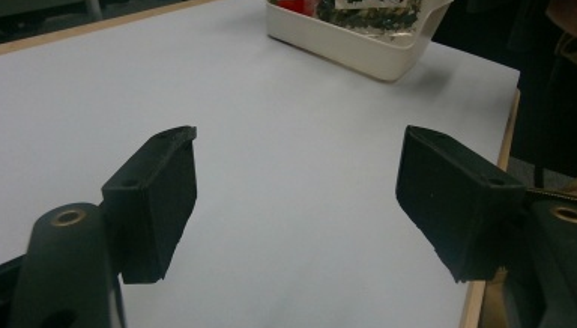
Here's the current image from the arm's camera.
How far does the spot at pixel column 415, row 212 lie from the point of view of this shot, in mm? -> About 99 mm
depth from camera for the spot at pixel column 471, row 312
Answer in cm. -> About 21.0 cm
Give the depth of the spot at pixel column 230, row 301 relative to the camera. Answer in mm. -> About 188 mm
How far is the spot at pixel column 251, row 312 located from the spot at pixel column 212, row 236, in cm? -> About 5.7 cm
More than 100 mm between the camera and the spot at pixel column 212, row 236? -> Yes
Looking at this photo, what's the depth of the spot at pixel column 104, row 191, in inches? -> About 2.8 in
